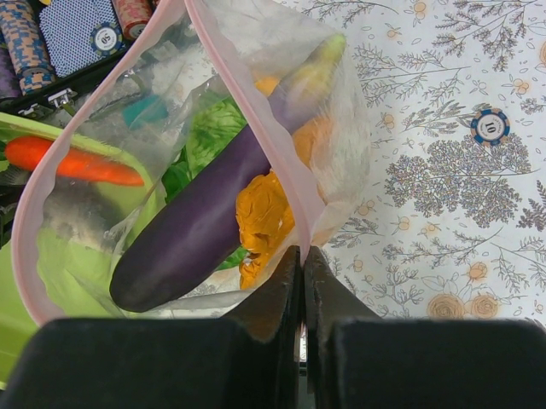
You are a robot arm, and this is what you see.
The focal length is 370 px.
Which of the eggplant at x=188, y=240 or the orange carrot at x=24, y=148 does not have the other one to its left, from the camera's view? The orange carrot
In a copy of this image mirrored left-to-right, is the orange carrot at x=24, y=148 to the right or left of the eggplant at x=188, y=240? Right
